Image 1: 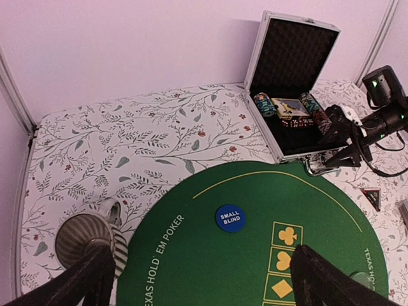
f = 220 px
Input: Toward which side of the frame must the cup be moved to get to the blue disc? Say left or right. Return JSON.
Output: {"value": "right"}
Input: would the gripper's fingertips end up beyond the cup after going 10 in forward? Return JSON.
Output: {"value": true}
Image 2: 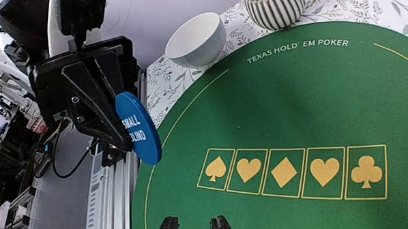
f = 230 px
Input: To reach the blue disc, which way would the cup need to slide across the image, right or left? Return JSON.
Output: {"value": "left"}
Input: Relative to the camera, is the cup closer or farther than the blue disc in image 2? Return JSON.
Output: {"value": "farther"}
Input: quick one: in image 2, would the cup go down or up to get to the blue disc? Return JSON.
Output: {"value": "down"}
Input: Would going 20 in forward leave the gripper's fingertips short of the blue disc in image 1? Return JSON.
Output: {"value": false}
